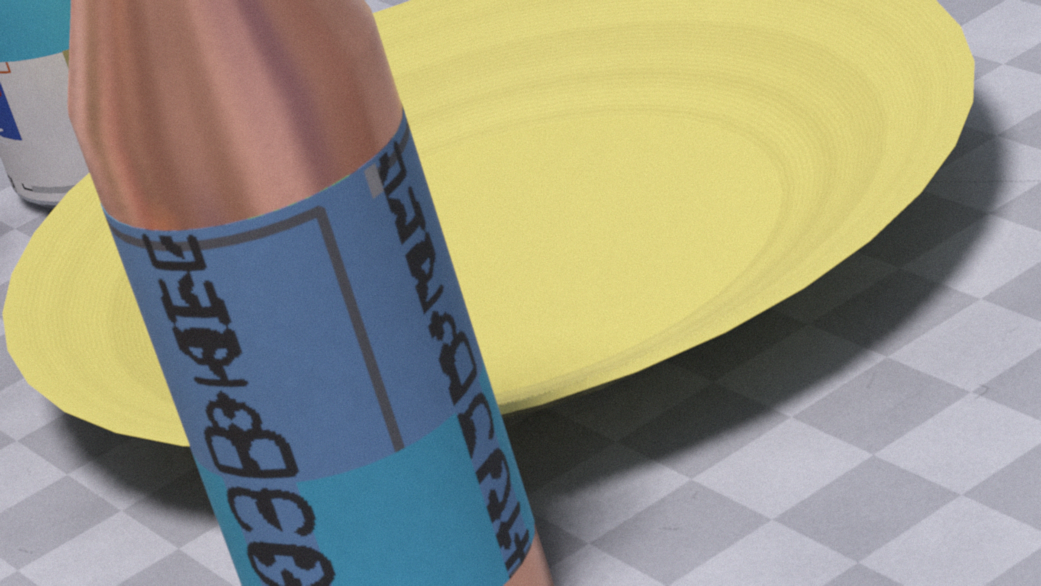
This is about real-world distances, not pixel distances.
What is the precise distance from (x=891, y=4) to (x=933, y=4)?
0.012m

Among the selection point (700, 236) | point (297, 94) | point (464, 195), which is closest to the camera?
point (297, 94)

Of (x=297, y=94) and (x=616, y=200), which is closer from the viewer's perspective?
(x=297, y=94)

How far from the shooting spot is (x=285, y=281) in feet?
1.633

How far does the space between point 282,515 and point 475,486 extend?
0.104ft

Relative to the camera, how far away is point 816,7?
693mm

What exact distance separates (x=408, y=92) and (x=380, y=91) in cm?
22.6

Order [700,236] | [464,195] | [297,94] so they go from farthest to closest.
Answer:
[464,195], [700,236], [297,94]

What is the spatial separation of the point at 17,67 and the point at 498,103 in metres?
0.107

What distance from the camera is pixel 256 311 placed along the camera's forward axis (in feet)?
1.639

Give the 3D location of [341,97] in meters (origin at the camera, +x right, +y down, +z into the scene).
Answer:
(-0.027, -0.029, 0.493)

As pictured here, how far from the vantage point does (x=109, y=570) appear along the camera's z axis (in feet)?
1.979

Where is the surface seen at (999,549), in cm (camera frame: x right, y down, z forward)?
(7.8, 4.2, 53.2)

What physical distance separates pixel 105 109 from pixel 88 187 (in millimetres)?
212

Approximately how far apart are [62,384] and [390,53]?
0.471ft

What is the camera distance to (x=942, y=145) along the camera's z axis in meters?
0.611

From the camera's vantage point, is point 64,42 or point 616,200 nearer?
point 616,200

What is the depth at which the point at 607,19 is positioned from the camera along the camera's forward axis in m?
0.724

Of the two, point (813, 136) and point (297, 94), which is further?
point (813, 136)

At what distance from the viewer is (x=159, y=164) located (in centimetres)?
49.0

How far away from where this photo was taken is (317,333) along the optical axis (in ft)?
1.648

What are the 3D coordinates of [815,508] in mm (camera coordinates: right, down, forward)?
(50, 37, 558)

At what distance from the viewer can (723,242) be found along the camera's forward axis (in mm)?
643
